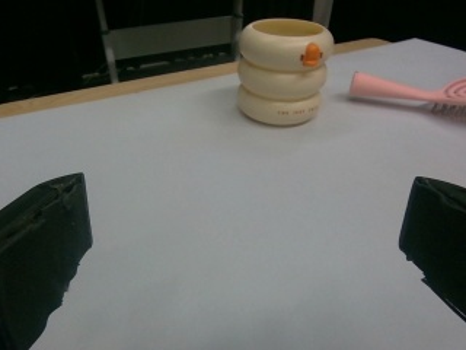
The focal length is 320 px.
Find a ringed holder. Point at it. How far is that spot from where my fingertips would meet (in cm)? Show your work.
Where the fingertips would meet: pixel (242, 196), depth ≈ 11.4 cm
Ringed holder: pixel (286, 70), depth ≈ 32.8 cm
Forward = object depth - fingertip depth = 32.8 - 11.4 = 21.4 cm
Right of the fingertips ≈ 6.4 cm
Down from the fingertips ≈ -11.6 cm
Straight-line distance = √(forward² + right² + down²) = √(21.4² + 6.4² + (-11.6)²) = 25.2 cm
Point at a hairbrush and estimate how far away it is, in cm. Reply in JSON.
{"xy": [450, 95], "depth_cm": 38.0}
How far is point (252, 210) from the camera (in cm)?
26.3
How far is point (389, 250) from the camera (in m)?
0.231
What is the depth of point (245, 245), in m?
0.234
